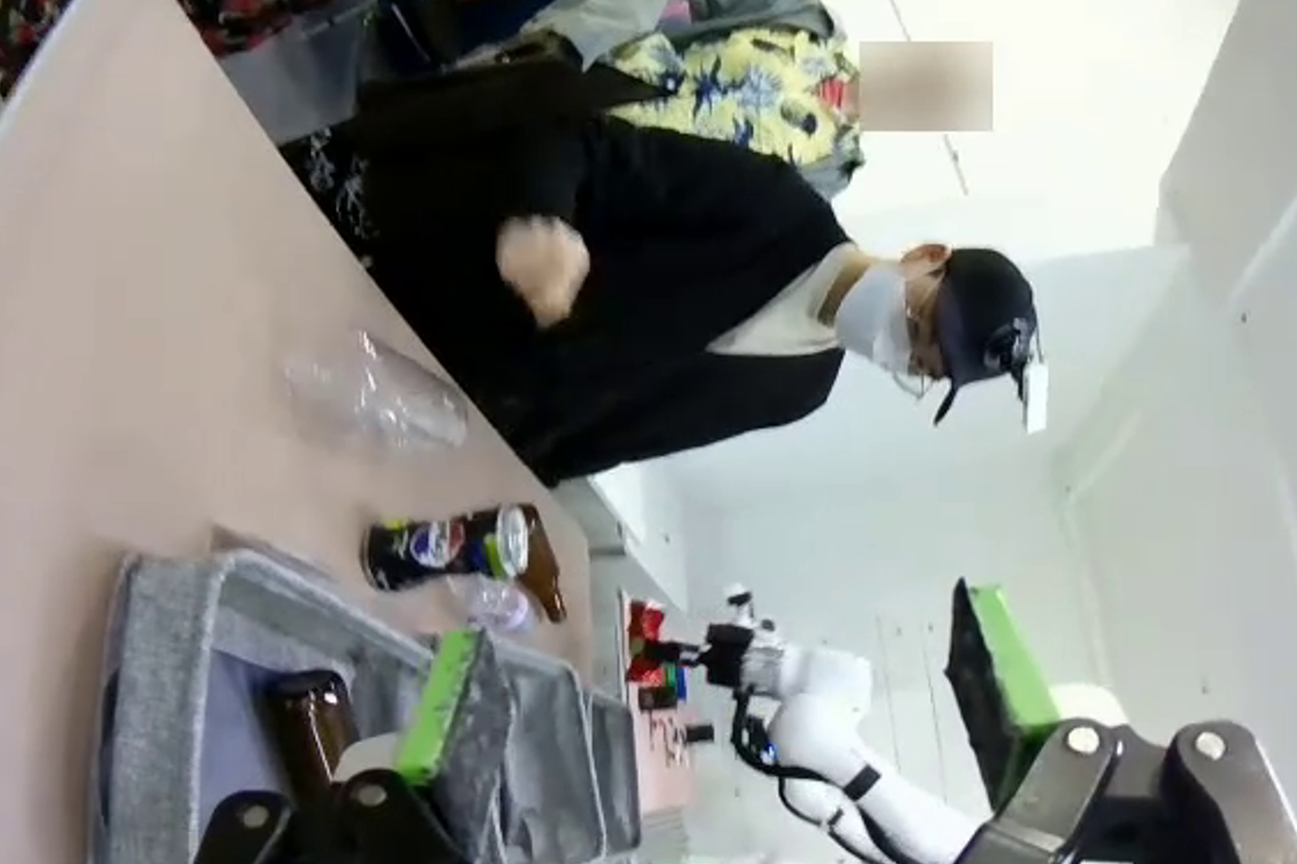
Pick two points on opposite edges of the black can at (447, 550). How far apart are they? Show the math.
Actual span ≈ 4.7 cm
Opposite edges: (444, 518), (450, 575)
Span in the image = √((450 - 444)² + (575 - 518)²) = 57 px
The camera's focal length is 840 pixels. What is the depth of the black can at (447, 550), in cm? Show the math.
Distance from the camera = focal length · actual span / span in the image = 840 · 4.7 / 57 = 69.3 cm
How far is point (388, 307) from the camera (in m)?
0.751
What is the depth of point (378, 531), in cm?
65.0
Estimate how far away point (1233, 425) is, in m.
2.138
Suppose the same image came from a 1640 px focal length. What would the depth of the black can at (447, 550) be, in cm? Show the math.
Distance from the camera = focal length · actual span / span in the image = 1640 · 4.7 / 57 = 135.2 cm
